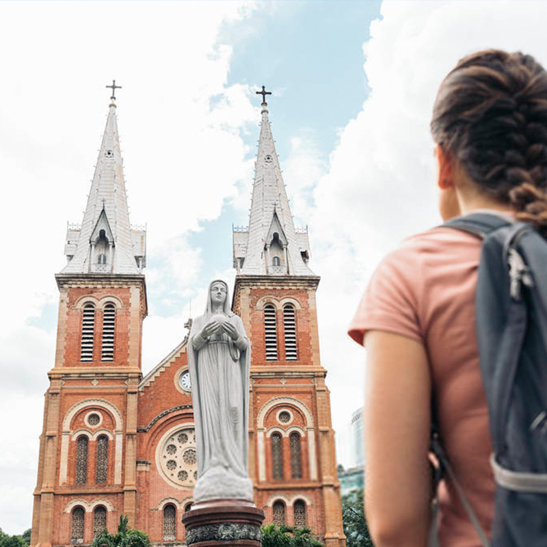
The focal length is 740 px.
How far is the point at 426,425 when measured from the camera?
1.26 meters

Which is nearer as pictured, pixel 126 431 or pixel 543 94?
pixel 543 94

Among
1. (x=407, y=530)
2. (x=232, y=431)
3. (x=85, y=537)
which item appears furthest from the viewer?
(x=85, y=537)

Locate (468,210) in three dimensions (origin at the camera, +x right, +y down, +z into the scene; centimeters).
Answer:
(39, -12, 146)

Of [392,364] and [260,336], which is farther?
[260,336]

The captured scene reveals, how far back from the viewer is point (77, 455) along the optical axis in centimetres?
3017

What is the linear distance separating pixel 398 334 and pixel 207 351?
6847mm

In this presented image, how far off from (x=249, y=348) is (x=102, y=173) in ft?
102

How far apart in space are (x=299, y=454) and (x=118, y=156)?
18.3 m

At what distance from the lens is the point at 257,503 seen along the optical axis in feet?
95.9

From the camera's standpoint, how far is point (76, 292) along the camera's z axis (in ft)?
108

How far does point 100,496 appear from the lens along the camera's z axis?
1161 inches

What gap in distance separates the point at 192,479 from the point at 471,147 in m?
30.9

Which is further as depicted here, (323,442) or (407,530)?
(323,442)

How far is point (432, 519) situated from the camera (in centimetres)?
127

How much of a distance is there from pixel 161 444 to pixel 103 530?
4.68 meters

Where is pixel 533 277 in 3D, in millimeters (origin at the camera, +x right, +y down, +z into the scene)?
(412, 7, 1169)

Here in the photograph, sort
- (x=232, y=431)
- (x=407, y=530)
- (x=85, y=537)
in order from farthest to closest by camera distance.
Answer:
(x=85, y=537) > (x=232, y=431) > (x=407, y=530)

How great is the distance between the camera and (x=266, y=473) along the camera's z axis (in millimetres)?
30719

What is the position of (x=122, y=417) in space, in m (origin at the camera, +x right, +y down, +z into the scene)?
(-6.39, 6.07, 31.14)

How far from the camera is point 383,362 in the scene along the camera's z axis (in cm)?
128

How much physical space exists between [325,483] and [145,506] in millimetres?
7386

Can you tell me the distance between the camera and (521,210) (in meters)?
1.36
